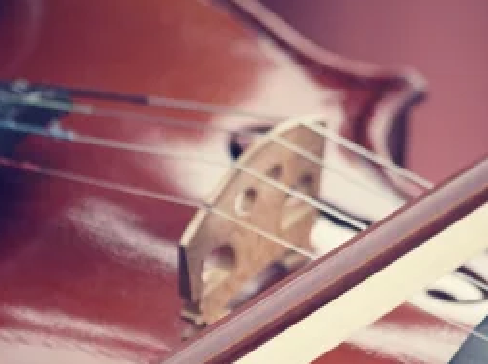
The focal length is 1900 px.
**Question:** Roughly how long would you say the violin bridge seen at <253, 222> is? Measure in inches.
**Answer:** around 1.6 inches

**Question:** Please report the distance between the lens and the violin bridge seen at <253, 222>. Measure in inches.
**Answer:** around 13.4 inches

